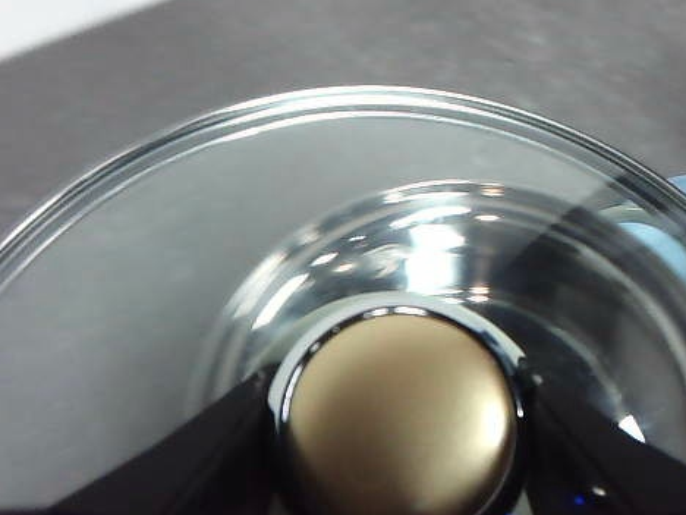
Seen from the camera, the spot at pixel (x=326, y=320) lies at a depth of 112 millimeters.
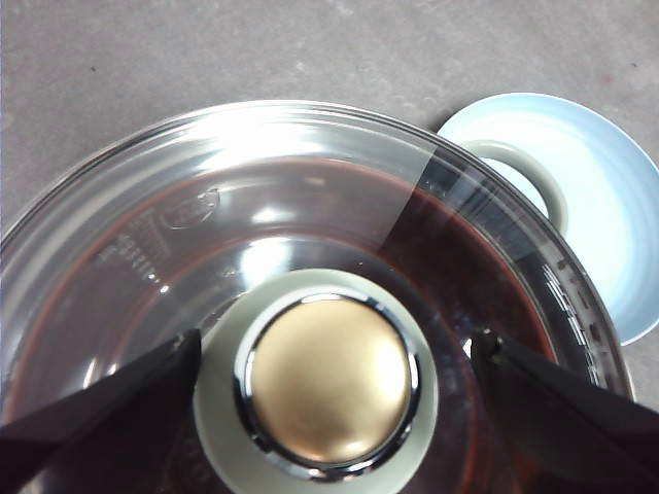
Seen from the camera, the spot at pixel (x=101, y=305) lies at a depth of 184 millimeters.
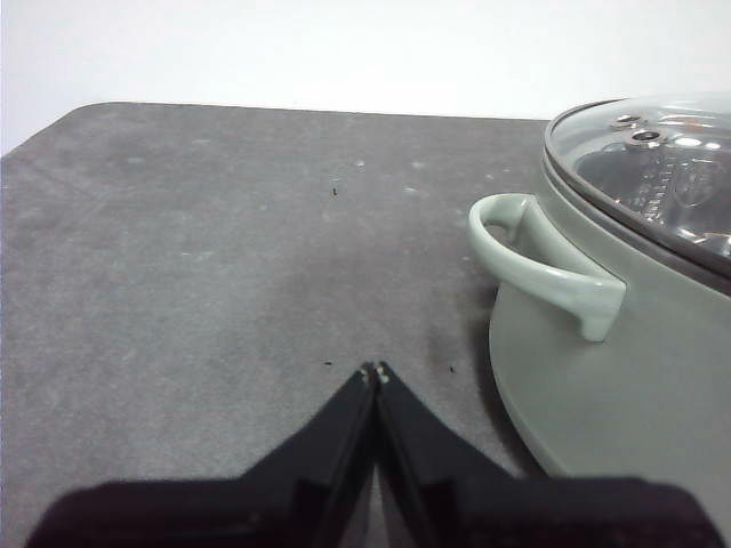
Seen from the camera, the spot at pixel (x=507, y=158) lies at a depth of 621 millimeters.
